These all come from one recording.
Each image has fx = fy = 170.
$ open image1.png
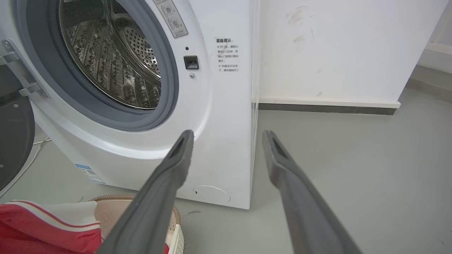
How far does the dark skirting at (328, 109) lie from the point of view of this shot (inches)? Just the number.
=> 36.1
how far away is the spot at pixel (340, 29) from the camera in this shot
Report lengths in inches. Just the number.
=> 27.3
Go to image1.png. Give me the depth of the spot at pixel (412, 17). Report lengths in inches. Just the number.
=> 24.0
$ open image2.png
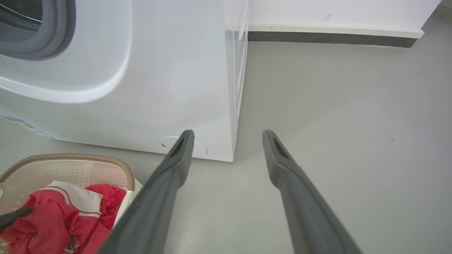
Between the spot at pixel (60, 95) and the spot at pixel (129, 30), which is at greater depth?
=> spot at pixel (60, 95)
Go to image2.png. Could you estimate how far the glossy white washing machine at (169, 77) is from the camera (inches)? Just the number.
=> 8.7
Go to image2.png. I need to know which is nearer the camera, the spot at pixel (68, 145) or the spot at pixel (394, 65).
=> spot at pixel (68, 145)
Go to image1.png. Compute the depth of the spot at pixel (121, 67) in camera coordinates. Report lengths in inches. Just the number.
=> 27.6
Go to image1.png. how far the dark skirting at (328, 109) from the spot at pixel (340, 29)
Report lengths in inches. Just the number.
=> 15.2
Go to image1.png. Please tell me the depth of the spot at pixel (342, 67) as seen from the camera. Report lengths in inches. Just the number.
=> 30.7
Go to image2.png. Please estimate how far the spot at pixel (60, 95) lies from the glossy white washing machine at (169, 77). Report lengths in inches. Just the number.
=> 9.8
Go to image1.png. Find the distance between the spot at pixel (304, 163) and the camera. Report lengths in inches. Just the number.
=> 27.2
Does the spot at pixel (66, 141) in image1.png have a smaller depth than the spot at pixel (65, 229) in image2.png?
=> No
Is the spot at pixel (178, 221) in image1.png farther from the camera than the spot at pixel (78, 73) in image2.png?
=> Yes
